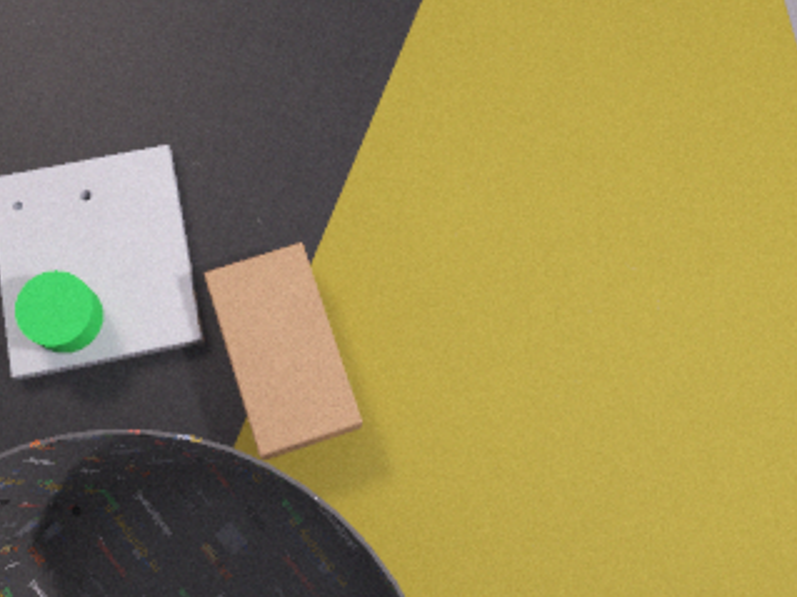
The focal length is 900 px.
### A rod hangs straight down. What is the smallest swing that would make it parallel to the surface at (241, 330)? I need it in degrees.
roughly 90°

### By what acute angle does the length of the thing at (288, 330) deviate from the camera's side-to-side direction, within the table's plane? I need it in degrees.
roughly 71°

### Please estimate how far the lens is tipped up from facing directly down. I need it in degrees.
roughly 14°

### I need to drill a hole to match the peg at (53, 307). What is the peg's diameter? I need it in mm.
roughly 35 millimeters

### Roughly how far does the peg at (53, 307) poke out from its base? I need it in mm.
roughly 21 millimeters

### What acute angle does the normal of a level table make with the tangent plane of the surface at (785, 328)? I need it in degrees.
roughly 90°

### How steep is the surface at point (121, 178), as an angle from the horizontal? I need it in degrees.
roughly 0°

